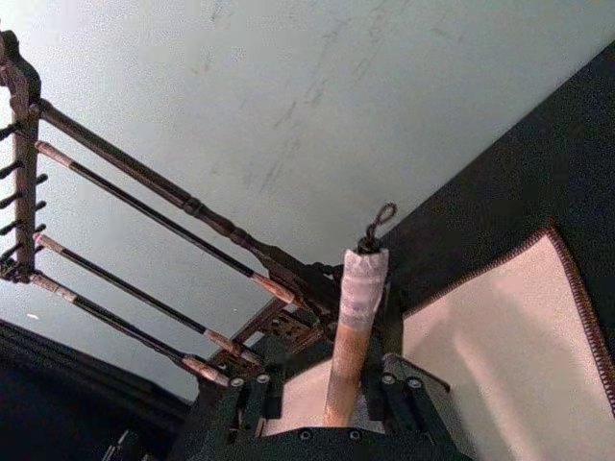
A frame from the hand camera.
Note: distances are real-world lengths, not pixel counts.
> Now find how far the point at <64, 396> is from the point at <117, 242>. Round it.
around 23 in
> Now find how far the point at <288, 147> is from the point at <572, 73>. Round it.
around 11 in
> Now find how far the point at <428, 141> is from the point at <159, 370>. Round it.
around 35 in
> Give the range difference of the point at <428, 141> relative to the point at <574, 283>. Round it.
around 7 in
> Give the depth of the point at <117, 242> relative to the camera. Round it.
around 25 in
> Depth of the point at <64, 396> minus depth of the point at <572, 73>? Round it.
around 25 in
> Compute the depth of the point at <288, 147> in camera coordinates. Round it.
around 17 in
